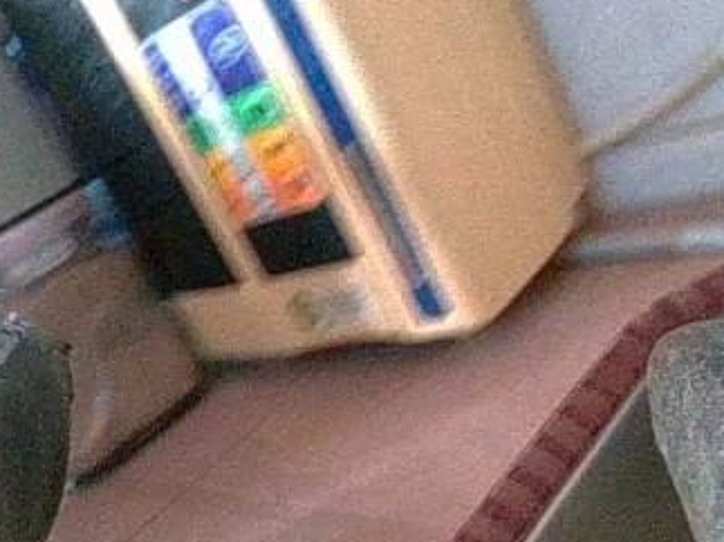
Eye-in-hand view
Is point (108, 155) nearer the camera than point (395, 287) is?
No.
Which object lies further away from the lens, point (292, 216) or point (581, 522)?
Point (292, 216).
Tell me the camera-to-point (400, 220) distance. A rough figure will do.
39 centimetres.
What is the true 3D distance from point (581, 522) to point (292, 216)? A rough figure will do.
19 centimetres.
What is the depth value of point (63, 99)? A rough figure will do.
50 centimetres.
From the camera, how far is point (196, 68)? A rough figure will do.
41 centimetres.
